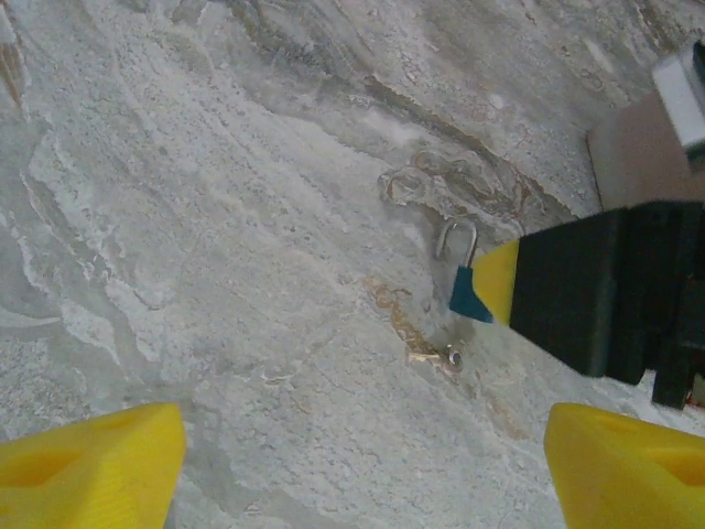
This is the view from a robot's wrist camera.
Report the point-to-point distance between the spot at [485, 90] and the spot at [119, 87]. Use cm. Digits only.
Answer:
21.1
Relative to the camera, is the spot at [578, 483] nearer than the spot at [119, 87]?
Answer:
yes
Roughly how far is the spot at [24, 32] from the spot at [167, 86] in the actual scene? Use cm. Digits only.
Answer:
6.2
From where this photo was taken, how far away is the spot at [167, 86]? Use cm. Digits only.
Answer:
20.9
How far is the spot at [485, 90] from me, looking through this camera? Use cm. Digits only.
Answer:
27.8
Along the viewing direction, how far away is the spot at [310, 476]? Use cm. Digits only.
Answer:
19.5
is the spot at [24, 32] behind the spot at [590, 334] depth-wise
Answer:
yes
How far is the spot at [590, 334] located from the spot at [310, 476]? Use cm. Digits only.
Answer:
13.3
